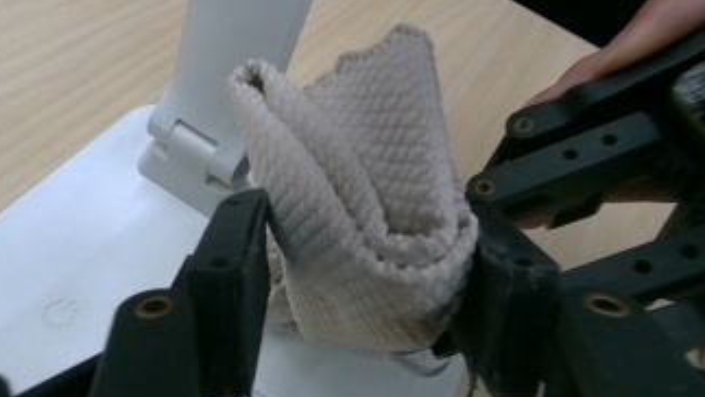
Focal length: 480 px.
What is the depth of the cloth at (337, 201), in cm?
9.5
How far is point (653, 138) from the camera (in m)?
0.122
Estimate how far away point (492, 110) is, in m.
0.306
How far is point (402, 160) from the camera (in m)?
0.088
